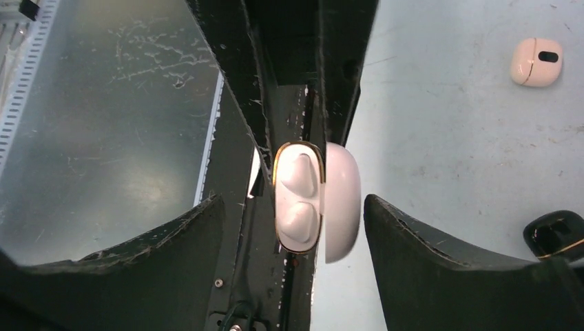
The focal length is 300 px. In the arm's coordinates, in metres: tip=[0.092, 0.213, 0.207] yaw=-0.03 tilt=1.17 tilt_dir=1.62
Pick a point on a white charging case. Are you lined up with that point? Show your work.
White charging case: at (317, 203)
Going straight down, the gripper lands at: (293, 201)
Error right in the picture ≈ 0.014 m
Error up in the picture ≈ -0.004 m
Picture right, in the arm's axes = (cos(yaw), sin(yaw)) = (cos(-0.03), sin(-0.03)) = (1.000, -0.030)
Picture up, in the arm's axes = (-sin(yaw), cos(yaw)) = (0.030, 1.000)
Move = error right · picture right + error up · picture up = 0.014 · (1.000, -0.030) + (-0.004) · (0.030, 1.000) = (0.014, -0.004) m
Goal = tip + move = (0.092, 0.213) + (0.014, -0.004) = (0.106, 0.209) m
Distance to move = √(0.014² + (-0.004)²) = 0.015 m
Lined up (within 0.02 m)? 0.015 < 0.02, so yes
